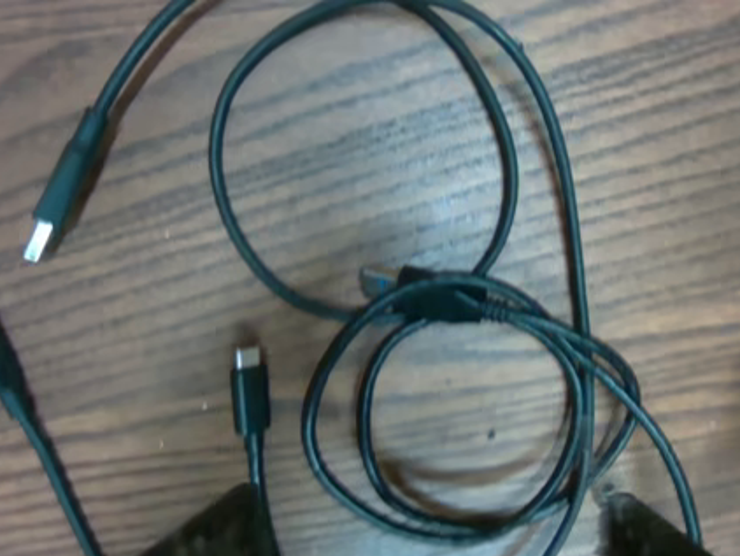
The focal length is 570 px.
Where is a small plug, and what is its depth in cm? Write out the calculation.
Pixel: (60, 200)
Opposite edges: (30, 262), (99, 114)
Span in the image = √((99 - 30)² + (262 - 114)²) = 163 px
Physical span ≈ 5.1 cm
Depth = focal length · physical span / span in the image = 570 · 5.1 / 163 = 17.8 cm
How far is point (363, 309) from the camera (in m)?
0.187
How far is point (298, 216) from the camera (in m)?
0.191
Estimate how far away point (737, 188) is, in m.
0.210
